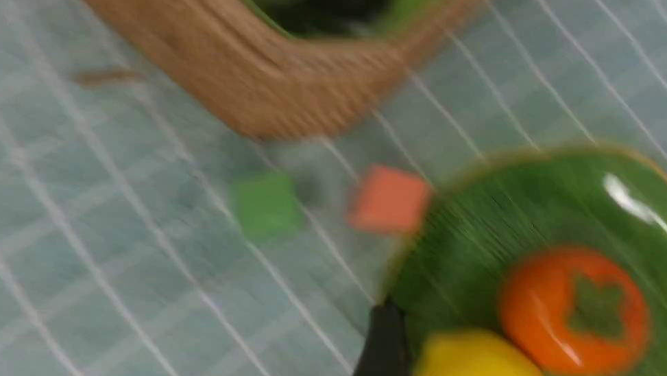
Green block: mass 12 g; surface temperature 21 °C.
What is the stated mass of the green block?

12 g

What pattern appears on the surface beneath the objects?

The surface bears a pattern of pale intersecting lines.

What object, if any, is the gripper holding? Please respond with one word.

Nothing

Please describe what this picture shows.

The picture shows a blurred view of a lined cloth-like surface with two small blocks, a brown container, and a green dish bearing an orange item and a yellow item.

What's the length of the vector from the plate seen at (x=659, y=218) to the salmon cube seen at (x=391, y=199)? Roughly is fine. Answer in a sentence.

The segment joining the plate seen at (x=659, y=218) and the salmon cube seen at (x=391, y=199) has a length of 18 cm.

